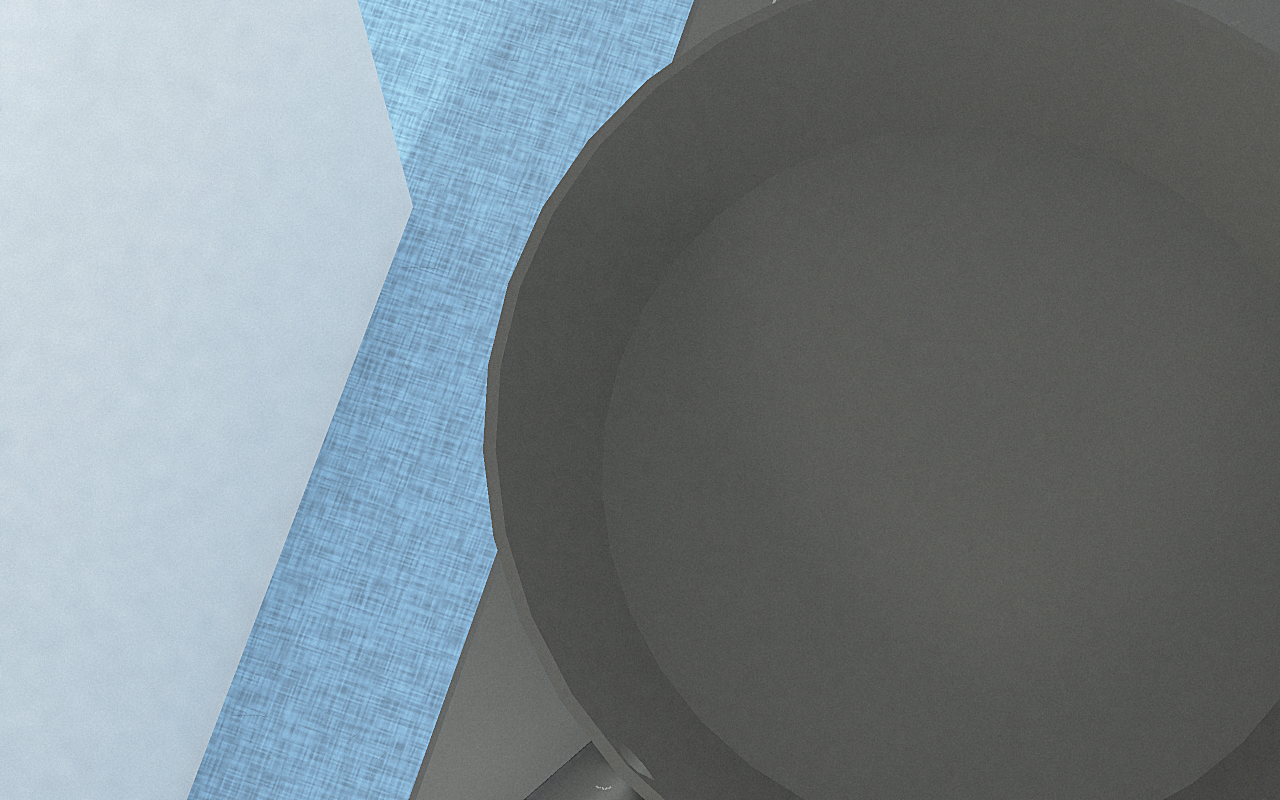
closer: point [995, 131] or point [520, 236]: point [995, 131]
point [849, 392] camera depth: 62.5 centimetres
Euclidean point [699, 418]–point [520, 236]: 85.2 centimetres
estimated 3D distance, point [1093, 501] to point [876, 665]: 6.9 centimetres
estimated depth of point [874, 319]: 63.0 centimetres
